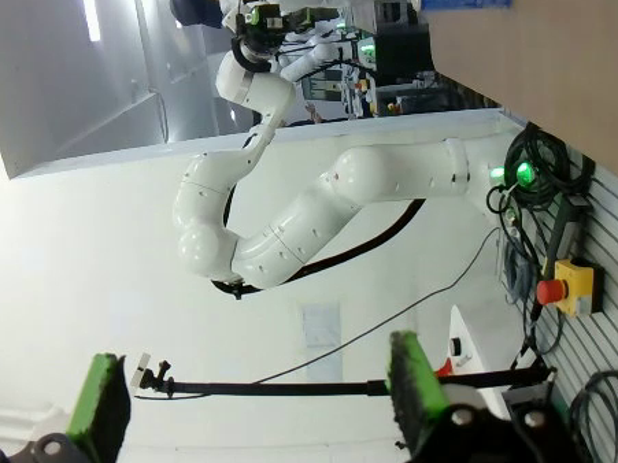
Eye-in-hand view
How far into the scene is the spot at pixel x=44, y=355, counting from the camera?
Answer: around 223.3 centimetres
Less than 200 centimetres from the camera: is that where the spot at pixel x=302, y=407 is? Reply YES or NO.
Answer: NO
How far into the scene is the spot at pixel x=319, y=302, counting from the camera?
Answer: around 218.9 centimetres
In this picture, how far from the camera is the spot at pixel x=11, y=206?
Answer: around 190.8 centimetres
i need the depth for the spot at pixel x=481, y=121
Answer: around 187.1 centimetres
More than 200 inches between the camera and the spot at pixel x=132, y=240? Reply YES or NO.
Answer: NO
